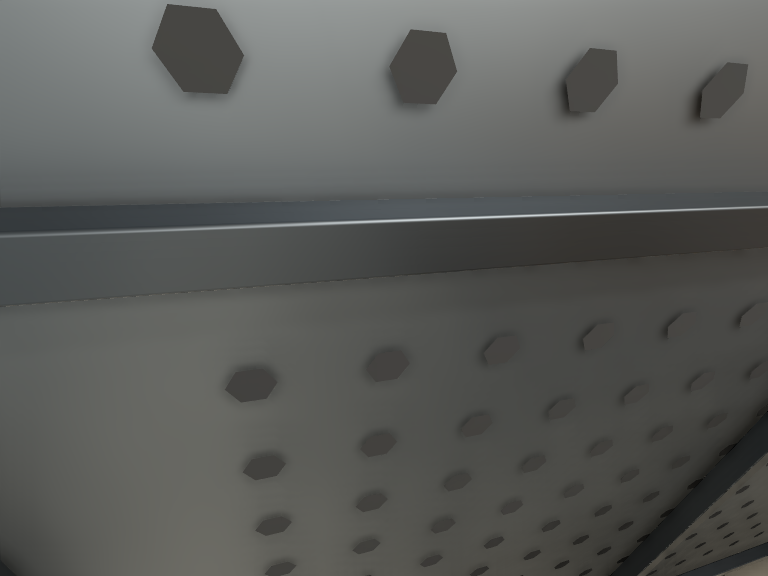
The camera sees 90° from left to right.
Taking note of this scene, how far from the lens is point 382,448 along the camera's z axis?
0.301 metres

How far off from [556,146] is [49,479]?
34.9 cm

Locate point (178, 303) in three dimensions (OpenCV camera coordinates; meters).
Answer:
(-0.102, 0.008, 0.190)

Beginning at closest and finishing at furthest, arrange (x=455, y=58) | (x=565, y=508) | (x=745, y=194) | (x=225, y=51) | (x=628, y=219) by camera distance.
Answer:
(x=225, y=51) < (x=455, y=58) < (x=628, y=219) < (x=745, y=194) < (x=565, y=508)

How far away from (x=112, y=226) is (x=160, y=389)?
11.6 cm

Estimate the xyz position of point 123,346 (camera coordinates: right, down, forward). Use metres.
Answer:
(-0.133, 0.030, 0.195)

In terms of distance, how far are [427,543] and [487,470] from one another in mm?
137

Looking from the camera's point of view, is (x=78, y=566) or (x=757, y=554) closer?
(x=78, y=566)

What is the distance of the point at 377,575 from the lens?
449 millimetres

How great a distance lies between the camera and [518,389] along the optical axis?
0.313 metres

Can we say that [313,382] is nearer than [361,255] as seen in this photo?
No

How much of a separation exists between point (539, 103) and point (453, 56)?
0.167 ft

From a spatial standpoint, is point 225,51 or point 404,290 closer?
point 225,51

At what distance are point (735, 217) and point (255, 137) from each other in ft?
0.875

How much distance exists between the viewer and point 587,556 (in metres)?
0.648

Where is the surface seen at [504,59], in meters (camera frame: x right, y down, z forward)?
(0.053, -0.100, 0.168)

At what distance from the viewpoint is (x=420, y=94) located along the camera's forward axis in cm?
16.3

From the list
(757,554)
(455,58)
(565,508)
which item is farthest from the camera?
(757,554)

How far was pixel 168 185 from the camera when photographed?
0.523 ft

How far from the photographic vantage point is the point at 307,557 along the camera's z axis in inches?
14.84

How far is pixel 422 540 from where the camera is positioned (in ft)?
1.406

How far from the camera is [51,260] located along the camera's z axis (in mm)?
136

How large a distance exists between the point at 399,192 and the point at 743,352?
0.420 m
